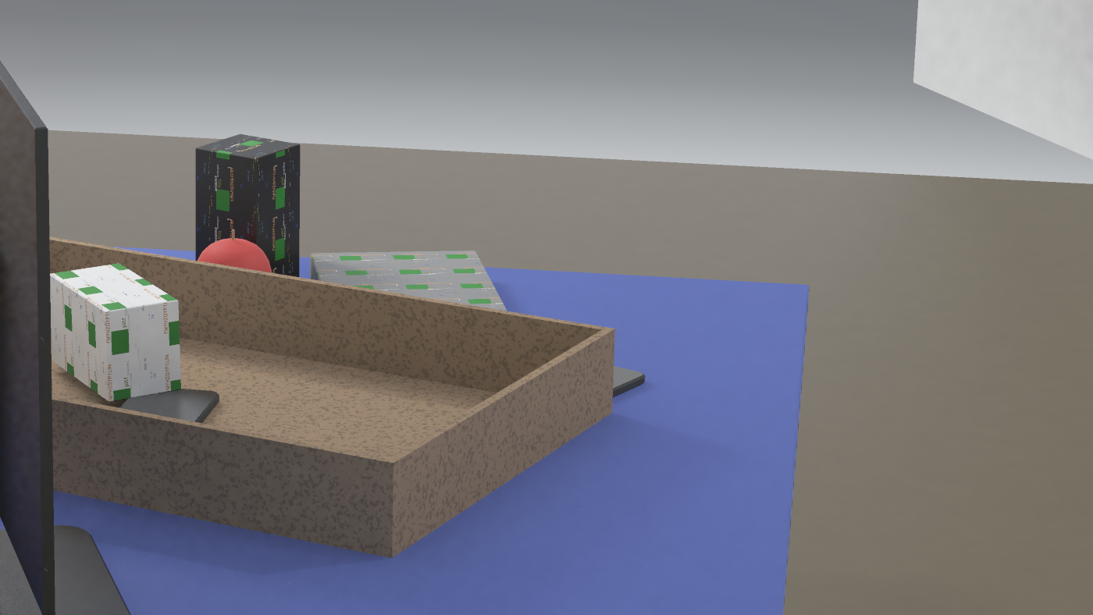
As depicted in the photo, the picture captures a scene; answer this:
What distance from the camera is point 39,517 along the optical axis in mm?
2044

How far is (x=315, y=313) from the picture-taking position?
9.366 feet

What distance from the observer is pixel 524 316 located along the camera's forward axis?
2.766 m

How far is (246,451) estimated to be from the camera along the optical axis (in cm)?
244.5

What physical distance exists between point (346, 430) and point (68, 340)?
0.271 metres

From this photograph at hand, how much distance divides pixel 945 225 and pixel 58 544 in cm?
466.8

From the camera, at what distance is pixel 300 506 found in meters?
2.436

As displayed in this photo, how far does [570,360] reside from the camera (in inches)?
104.80

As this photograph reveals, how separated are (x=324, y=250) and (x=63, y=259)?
3.596m

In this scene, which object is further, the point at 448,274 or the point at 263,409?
the point at 448,274

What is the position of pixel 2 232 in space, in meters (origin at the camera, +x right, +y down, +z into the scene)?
(-0.358, -0.049, 2.130)

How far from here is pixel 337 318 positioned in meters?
2.846

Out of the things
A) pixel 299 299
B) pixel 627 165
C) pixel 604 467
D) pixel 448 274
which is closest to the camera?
pixel 604 467

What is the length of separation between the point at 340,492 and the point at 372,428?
278 mm

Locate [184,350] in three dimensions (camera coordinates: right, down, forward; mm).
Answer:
(-323, 38, 2887)

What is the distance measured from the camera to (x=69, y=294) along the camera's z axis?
2759 mm

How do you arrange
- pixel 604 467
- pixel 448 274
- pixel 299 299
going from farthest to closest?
pixel 448 274 > pixel 299 299 > pixel 604 467

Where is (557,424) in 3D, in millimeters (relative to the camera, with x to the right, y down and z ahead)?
(9, 97, 2656)

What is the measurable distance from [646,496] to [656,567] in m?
0.156

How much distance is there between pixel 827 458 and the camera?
5398mm

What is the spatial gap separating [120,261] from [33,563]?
2.868 ft
